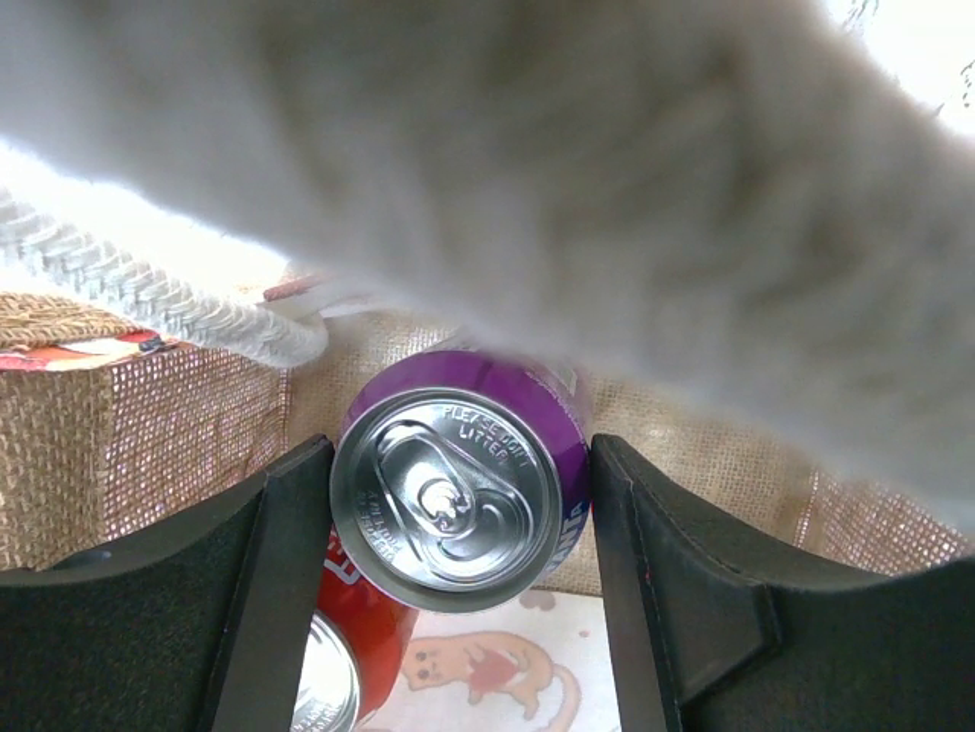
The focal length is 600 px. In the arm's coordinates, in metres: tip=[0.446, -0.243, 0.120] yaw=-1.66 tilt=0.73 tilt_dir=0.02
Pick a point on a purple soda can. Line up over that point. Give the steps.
Purple soda can: at (459, 488)
Where the gripper would land: (464, 448)
Offset right in the picture ≈ 0.002 m
Offset up in the picture ≈ -0.003 m
Picture right, in the arm's axes = (cos(yaw), sin(yaw)) = (cos(-1.66), sin(-1.66)) = (-0.089, -0.996)
Picture up, in the arm's axes = (-sin(yaw), cos(yaw)) = (0.996, -0.089)
Move = offset right × picture right + offset up × picture up = 0.002 × (-0.089, -0.996) + (-0.003) × (0.996, -0.089) = (-0.003, -0.002) m
Goal = tip + move = (0.446, -0.243) + (-0.003, -0.002) = (0.443, -0.245) m
Distance to move = √((-0.003)² + (-0.002)²) = 0.004 m
Lined up before the move (within 0.02 m)? 0.004 < 0.02, so yes
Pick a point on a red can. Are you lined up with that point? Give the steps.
Red can: at (360, 633)
Where the gripper would land: (464, 448)
Offset right in the picture ≈ -0.025 m
Offset up in the picture ≈ -0.046 m
Picture right, in the arm's axes = (cos(yaw), sin(yaw)) = (cos(-1.66), sin(-1.66)) = (-0.089, -0.996)
Picture up, in the arm's axes = (-sin(yaw), cos(yaw)) = (0.996, -0.089)
Move = offset right × picture right + offset up × picture up = -0.025 × (-0.089, -0.996) + (-0.046) × (0.996, -0.089) = (-0.044, 0.029) m
Goal = tip + move = (0.446, -0.243) + (-0.044, 0.029) = (0.402, -0.214) m
Distance to move = √((-0.044)² + 0.029²) = 0.053 m
Lined up (within 0.02 m)? 0.053 ≥ 0.02, so no
